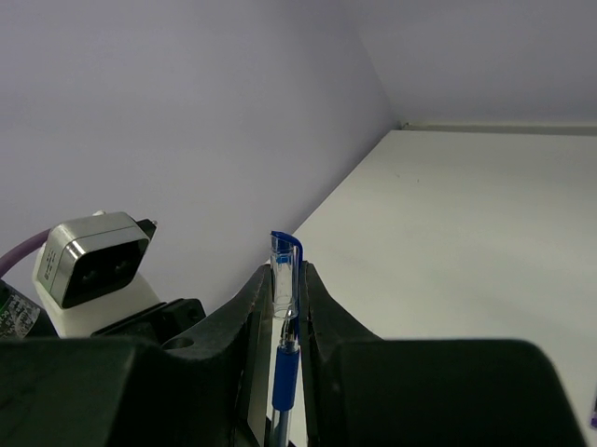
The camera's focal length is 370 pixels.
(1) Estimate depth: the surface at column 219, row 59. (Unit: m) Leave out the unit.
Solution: 0.626
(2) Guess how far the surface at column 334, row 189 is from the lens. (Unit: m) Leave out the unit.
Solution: 0.811
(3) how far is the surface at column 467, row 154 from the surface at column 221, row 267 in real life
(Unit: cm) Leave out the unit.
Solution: 49.6
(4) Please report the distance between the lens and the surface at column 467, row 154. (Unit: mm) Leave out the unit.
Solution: 632
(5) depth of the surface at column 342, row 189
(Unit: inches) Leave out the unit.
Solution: 30.3
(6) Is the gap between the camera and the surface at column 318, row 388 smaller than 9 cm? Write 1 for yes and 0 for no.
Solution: 1
